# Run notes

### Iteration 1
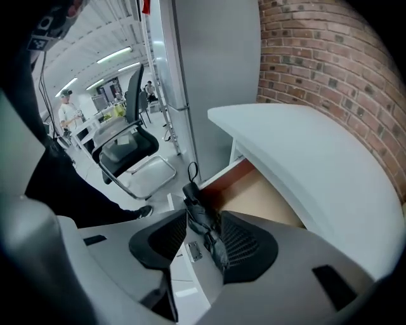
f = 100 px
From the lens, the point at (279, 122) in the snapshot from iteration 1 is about 13.2 centimetres away.

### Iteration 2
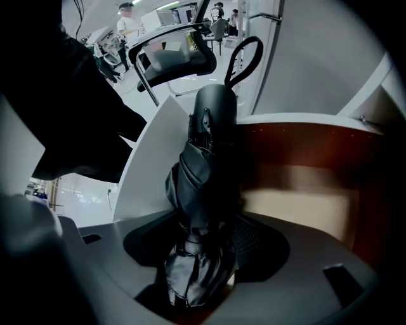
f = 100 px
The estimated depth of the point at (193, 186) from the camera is 7.4 centimetres.
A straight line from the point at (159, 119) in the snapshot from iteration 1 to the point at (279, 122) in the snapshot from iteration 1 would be 240.7 centimetres long.
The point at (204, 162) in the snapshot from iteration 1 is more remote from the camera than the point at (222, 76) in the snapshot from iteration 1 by 34.9 centimetres.

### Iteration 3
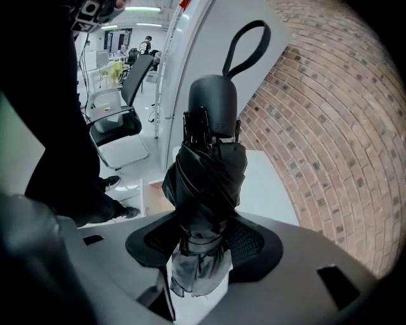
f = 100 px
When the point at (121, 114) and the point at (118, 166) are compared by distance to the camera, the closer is the point at (121, 114).
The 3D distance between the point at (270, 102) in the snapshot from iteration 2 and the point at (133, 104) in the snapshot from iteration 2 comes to 160.2 centimetres.
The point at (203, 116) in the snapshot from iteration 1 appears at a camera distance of 46.6 centimetres.

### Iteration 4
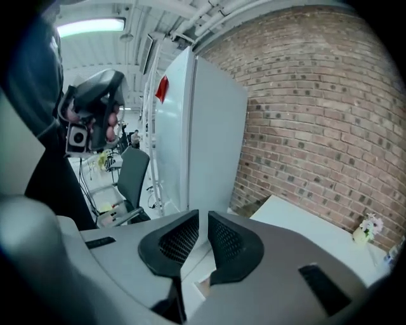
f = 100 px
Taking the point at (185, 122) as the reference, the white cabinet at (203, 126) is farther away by 6.8 centimetres.
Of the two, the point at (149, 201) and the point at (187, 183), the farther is the point at (149, 201).
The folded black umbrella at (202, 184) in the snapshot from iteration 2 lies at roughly 7.2 centimetres from the camera.
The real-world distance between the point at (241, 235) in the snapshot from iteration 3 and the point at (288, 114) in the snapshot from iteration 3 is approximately 65.8 centimetres.
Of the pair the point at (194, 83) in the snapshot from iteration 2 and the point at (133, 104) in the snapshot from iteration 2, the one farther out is the point at (133, 104) in the snapshot from iteration 2.
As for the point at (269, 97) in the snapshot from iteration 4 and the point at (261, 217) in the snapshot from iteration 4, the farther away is the point at (269, 97) in the snapshot from iteration 4.
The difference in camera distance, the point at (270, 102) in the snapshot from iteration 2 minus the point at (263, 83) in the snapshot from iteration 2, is 6.1 centimetres.
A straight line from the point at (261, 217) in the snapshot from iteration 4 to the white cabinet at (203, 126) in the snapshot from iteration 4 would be 54.3 centimetres long.
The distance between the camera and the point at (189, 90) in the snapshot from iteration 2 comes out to 86.9 centimetres.
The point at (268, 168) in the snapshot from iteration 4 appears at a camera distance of 63.5 centimetres.
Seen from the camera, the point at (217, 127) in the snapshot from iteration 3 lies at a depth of 8.7 centimetres.
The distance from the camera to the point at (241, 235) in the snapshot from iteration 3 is 7.2 centimetres.
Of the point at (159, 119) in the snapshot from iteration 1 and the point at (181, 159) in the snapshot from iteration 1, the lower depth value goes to the point at (181, 159) in the snapshot from iteration 1.
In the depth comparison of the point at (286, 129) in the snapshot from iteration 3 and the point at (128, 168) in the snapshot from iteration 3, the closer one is the point at (286, 129) in the snapshot from iteration 3.
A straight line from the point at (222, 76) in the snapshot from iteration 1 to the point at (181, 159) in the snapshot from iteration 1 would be 87.7 centimetres long.
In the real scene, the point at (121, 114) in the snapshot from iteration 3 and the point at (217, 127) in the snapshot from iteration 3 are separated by 69.0 centimetres, point to point.
